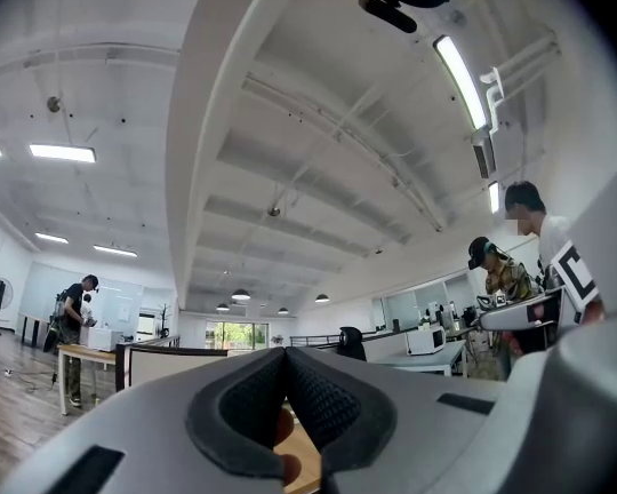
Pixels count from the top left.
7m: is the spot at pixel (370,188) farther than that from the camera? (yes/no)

no

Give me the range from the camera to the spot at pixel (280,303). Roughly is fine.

The spot at pixel (280,303) sits about 6.3m away.

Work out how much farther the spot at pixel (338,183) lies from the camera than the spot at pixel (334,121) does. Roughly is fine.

That's about 1.3m.

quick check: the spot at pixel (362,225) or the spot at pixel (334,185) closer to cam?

The spot at pixel (334,185) is in front.

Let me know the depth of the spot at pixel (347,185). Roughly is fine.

Approximately 3.3m.

